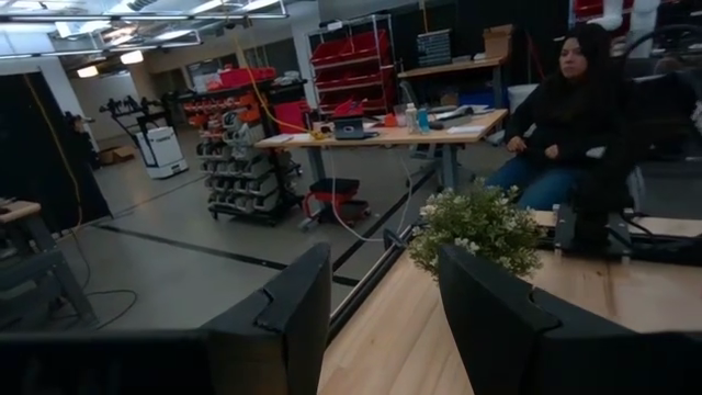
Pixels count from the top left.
How much left-right adjustment before the fingers are lined up with the bushy potted plant at column 477, row 224? Answer in a sentence.
Answer:
Centering the tool tip on the bushy potted plant at column 477, row 224 calls for a sideways translation of 16.4 centimeters right.
Along the approach axis only, how far from the fingertips to the bushy potted plant at column 477, row 224? Answer in a sentence.
Answer:
The forward offset of the bushy potted plant at column 477, row 224 from the gripper's fingertips along the gripper's axis is 36.4 centimeters.
